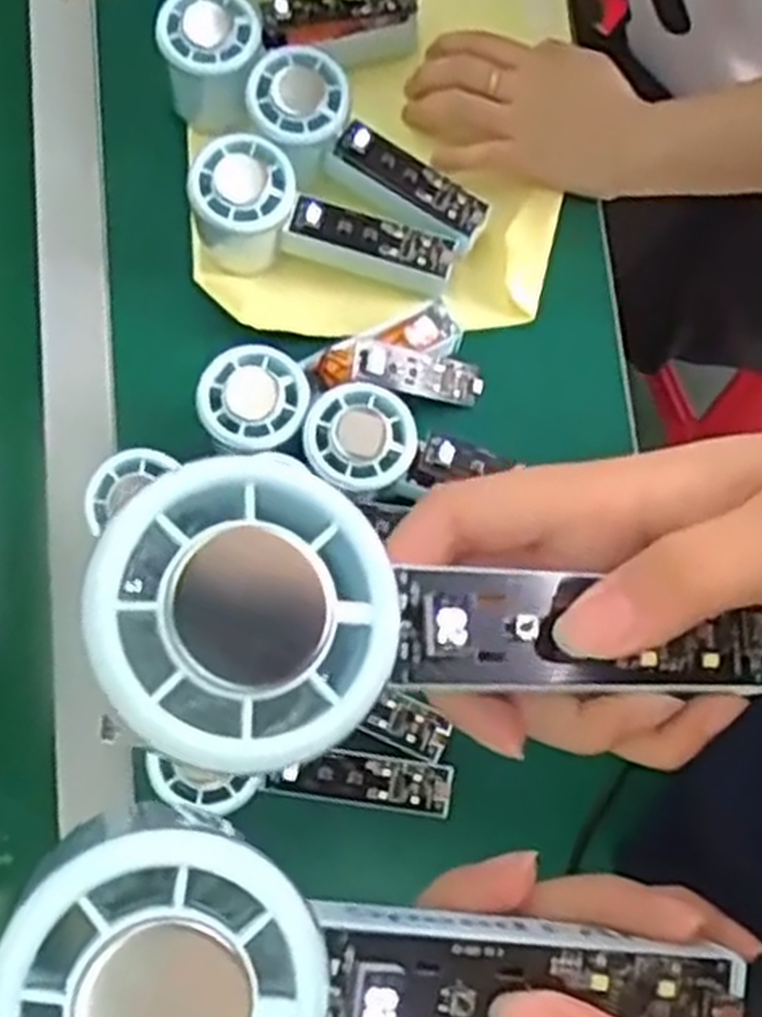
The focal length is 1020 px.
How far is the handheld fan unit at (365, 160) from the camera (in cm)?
58.6
